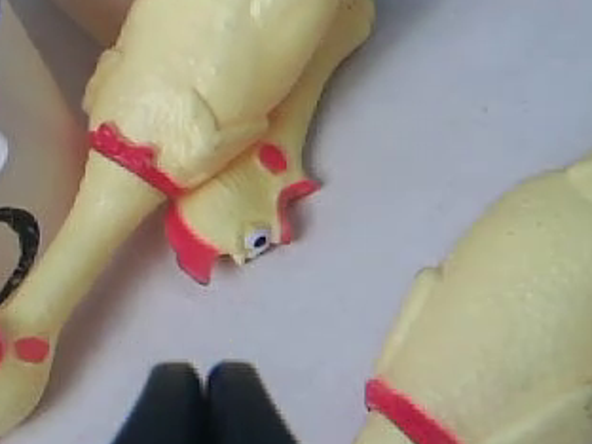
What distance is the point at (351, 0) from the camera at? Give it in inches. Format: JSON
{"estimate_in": 18.1}

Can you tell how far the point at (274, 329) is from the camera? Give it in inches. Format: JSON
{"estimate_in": 16.6}

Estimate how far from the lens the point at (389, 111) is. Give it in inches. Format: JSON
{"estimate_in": 18.4}

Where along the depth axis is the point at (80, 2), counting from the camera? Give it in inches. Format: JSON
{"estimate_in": 18.4}

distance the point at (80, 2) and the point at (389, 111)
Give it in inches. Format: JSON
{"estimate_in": 6.6}

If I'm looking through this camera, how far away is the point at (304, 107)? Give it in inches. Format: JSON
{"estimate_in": 17.7}

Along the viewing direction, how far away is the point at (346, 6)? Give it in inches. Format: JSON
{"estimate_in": 17.9}

